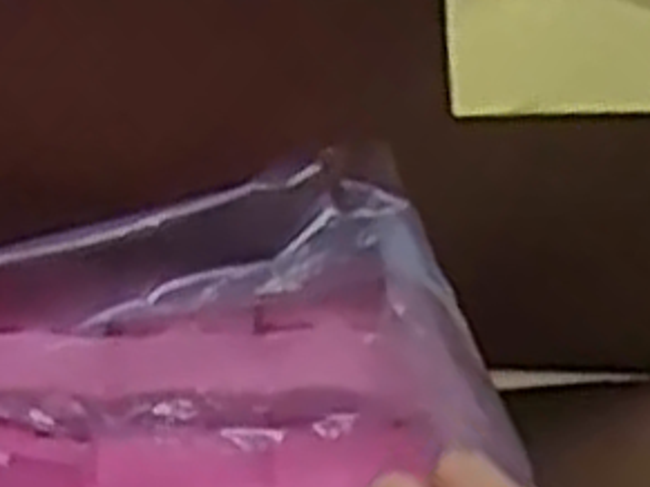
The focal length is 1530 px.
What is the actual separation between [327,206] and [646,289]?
28.6cm

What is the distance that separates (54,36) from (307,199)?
0.162 metres

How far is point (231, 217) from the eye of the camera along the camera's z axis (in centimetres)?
82.0

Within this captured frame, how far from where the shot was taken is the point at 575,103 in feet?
1.709

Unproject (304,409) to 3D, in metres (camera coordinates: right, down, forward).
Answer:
(-0.009, 0.076, 0.694)

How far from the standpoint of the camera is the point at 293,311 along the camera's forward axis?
0.814 m

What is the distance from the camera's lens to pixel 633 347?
103.7 cm

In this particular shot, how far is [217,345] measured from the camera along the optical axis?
809 mm

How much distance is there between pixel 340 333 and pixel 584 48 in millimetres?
330

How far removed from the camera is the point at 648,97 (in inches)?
20.65

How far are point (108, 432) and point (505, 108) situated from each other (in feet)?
0.899

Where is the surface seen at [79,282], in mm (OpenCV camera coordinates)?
(-131, 21, 811)

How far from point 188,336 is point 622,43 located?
1.151 feet

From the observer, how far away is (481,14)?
1.686ft

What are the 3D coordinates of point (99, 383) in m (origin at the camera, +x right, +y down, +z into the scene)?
(-0.118, 0.073, 0.791)

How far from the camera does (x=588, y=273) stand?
1.008 metres

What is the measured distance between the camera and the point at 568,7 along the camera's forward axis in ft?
1.704
